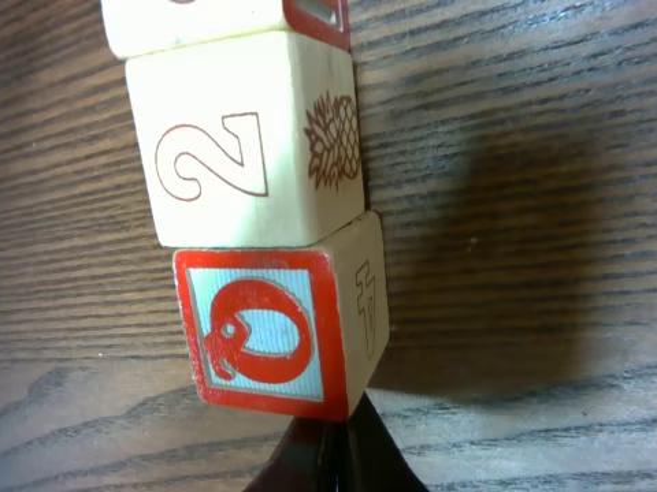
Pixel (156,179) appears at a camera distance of 7 cm.
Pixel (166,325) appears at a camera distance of 12 cm.
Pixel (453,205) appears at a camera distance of 9 cm.
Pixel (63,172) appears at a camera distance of 12 cm.
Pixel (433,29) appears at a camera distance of 8 cm.
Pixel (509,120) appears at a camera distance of 8 cm.
